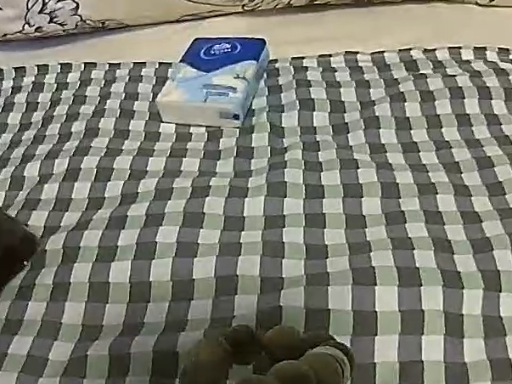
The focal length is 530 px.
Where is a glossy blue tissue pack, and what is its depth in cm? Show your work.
Pixel: (212, 82)
Endpoints: (168, 79), (261, 82)
Apparent size = √((261 - 168)² + (82 - 79)²) = 93 px
Real size ≈ 5.7 cm
Distance = focal length × real size / apparent size = 530 × 5.7 / 93 = 32.5 cm
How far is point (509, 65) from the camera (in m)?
0.287
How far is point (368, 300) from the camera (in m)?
0.207
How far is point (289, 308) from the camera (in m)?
0.210
